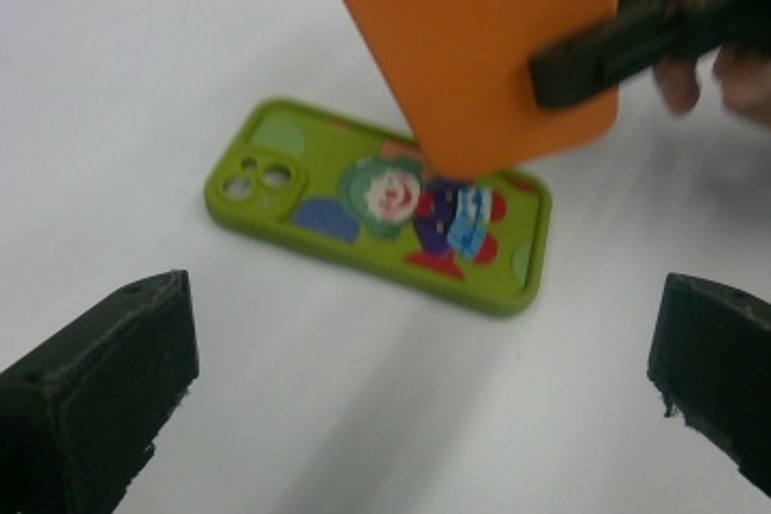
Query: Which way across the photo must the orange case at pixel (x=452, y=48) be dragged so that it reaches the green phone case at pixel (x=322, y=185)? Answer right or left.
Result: Left
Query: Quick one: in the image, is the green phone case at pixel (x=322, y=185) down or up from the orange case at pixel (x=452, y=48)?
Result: Down
